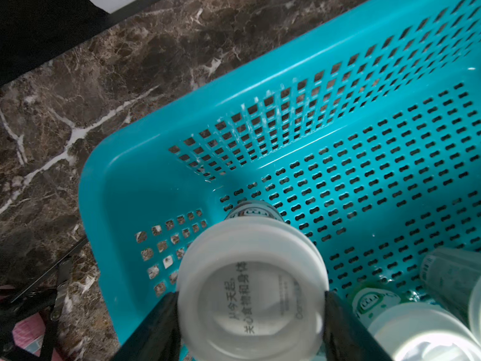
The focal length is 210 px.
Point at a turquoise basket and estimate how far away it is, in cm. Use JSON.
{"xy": [389, 127], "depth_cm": 19.6}
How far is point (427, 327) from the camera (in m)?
0.119
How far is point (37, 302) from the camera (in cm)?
18.7
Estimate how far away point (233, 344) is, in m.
0.092
